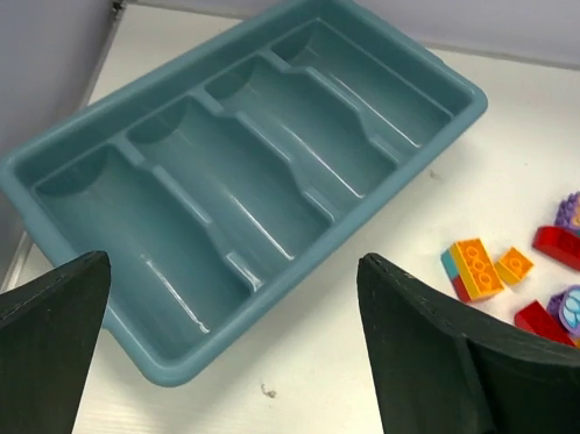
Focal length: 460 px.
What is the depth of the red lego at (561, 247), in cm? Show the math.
Physical size: about 3.6 cm
Edges: (556, 258), (569, 232)
Size in pixels = sqrt((569 - 556)^2 + (258 - 232)^2) = 29 px
Depth = focal length * physical size / size in pixels = 460 * 3.6 / 29 = 57.1 cm
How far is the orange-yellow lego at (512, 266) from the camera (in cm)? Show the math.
Physical size: about 3.2 cm
Edges: (502, 256), (523, 277)
Size in pixels = sqrt((523 - 502)^2 + (277 - 256)^2) = 30 px
Depth = focal length * physical size / size in pixels = 460 * 3.2 / 30 = 49.1 cm
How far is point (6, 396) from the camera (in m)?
0.09
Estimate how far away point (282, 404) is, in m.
0.45
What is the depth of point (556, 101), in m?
0.69
